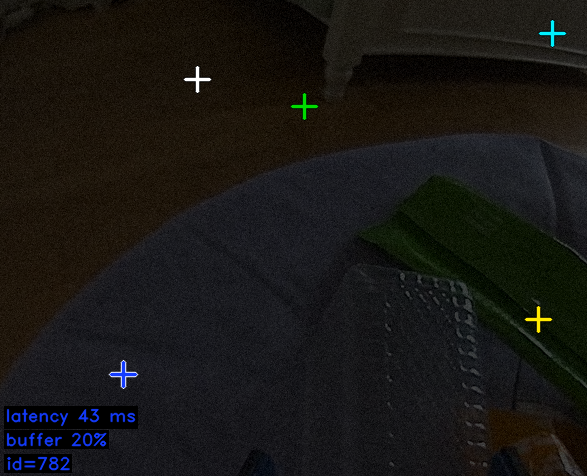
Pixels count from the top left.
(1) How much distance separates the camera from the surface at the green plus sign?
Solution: 135 cm
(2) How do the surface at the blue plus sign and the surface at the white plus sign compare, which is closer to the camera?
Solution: The surface at the blue plus sign
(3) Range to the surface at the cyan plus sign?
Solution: 151 cm
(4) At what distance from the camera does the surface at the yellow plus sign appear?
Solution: 16 cm
